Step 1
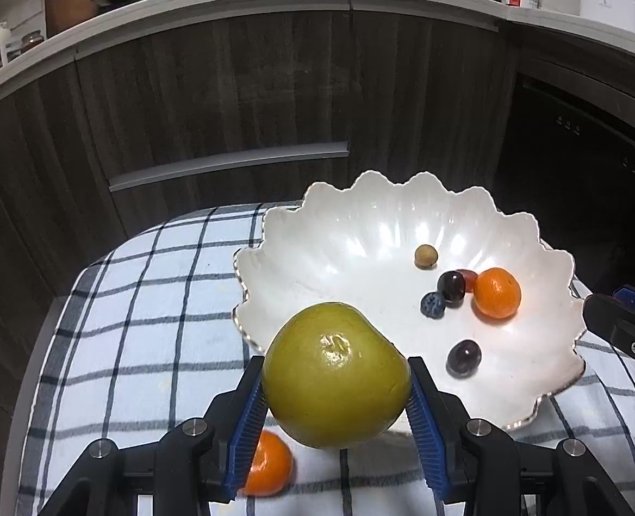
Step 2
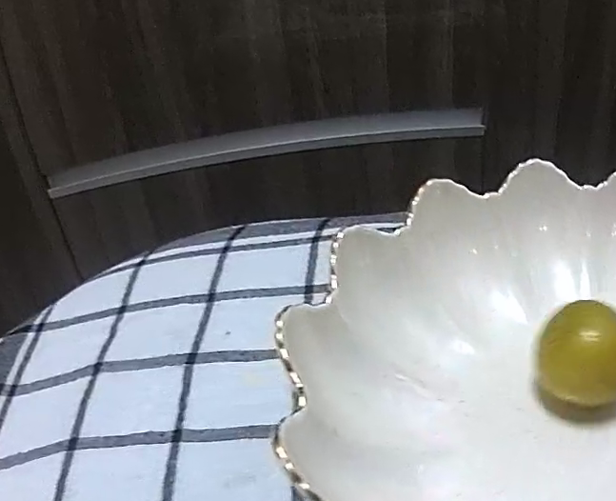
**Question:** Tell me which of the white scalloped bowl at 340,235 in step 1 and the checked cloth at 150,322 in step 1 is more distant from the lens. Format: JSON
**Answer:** {"result": "white scalloped bowl"}

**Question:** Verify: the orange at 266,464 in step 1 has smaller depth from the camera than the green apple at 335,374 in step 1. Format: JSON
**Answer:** {"result": false}

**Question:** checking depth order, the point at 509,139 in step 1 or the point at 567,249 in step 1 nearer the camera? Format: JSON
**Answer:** {"result": "point at 567,249 in step 1"}

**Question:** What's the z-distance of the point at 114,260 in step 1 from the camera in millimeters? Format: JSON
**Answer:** {"result_mm": 354}

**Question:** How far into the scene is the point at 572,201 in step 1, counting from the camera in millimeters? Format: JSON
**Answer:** {"result_mm": 529}

